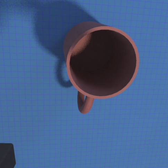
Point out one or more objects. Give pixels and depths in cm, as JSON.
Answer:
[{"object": "mug", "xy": [99, 62], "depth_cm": 30.5}]

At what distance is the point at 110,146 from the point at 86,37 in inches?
7.64

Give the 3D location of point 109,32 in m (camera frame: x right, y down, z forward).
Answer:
(0.034, -0.069, 0.276)

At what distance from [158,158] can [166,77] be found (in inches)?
6.35

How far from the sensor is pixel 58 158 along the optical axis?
0.36m

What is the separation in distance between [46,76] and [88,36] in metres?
0.08

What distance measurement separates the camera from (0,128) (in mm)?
324

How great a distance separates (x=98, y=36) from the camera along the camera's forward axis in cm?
29.3

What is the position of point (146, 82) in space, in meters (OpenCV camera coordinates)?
(0.101, -0.003, 0.330)

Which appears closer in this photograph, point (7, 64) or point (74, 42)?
point (74, 42)

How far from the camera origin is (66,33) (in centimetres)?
29.0

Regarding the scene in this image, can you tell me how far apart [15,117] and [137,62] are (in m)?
0.21

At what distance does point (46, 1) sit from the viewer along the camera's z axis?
273 millimetres

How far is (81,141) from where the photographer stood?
1.152 feet

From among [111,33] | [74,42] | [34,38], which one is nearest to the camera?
[74,42]

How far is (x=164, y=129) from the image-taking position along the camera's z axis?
1.198 ft

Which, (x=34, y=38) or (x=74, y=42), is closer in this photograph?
(x=74, y=42)

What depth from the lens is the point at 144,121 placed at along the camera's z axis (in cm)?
35.4
